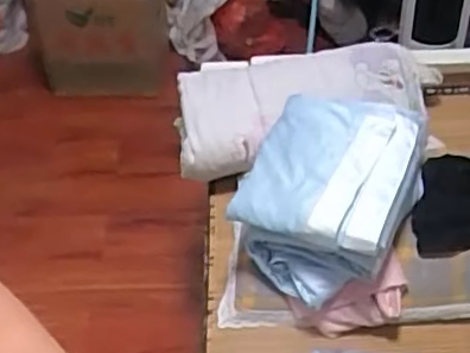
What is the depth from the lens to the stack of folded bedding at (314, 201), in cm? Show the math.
Opposite edges: (383, 102), (280, 293)
Actual span across the line of sight ≈ 32.0 cm
Apparent span = √((383 - 280)² + (293 - 102)²) = 217 px
Focal length ≈ 710 px
Distance from the camera = focal length · actual span / apparent span = 710 · 32.0 / 217 = 104.7 cm
